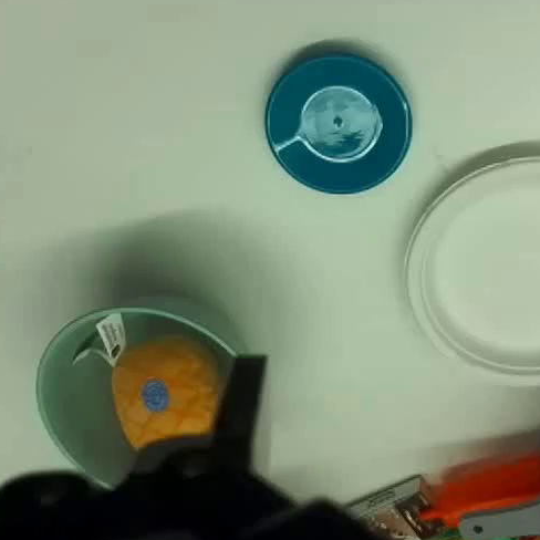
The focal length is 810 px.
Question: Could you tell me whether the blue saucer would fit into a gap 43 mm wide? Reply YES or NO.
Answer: NO

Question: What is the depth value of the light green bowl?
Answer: Maybe 601 mm.

